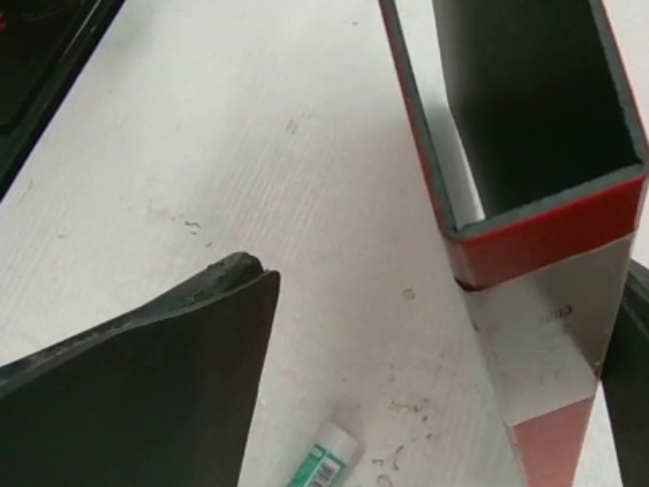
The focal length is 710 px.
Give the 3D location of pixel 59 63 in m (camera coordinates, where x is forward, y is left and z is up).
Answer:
(0.464, 0.164, 0.114)

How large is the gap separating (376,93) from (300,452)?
0.218 m

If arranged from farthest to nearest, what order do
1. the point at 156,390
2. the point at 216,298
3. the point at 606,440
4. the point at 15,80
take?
the point at 15,80
the point at 606,440
the point at 216,298
the point at 156,390

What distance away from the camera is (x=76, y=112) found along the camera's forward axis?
45.3cm

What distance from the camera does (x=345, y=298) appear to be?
0.403m

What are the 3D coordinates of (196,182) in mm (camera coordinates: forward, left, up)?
(433, 74, 37)

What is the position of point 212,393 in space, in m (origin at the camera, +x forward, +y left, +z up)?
(0.122, 0.018, -0.024)

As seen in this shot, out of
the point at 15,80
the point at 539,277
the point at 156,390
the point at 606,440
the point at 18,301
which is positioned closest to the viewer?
the point at 539,277

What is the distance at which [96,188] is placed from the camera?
0.436 m

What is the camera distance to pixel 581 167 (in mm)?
88

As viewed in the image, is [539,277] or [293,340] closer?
[539,277]

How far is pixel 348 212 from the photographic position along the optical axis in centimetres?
42.0

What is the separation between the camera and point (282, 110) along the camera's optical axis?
1.460 feet

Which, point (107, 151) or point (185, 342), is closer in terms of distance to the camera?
point (185, 342)

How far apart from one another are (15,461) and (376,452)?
1.064 feet

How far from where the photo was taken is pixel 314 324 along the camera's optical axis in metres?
0.400

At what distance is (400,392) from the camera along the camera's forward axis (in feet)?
1.259

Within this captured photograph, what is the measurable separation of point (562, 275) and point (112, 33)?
44.8cm

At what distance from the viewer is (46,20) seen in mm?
464

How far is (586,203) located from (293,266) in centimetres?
35.1

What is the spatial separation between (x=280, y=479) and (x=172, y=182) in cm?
18.0

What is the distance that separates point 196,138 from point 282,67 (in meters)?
0.071
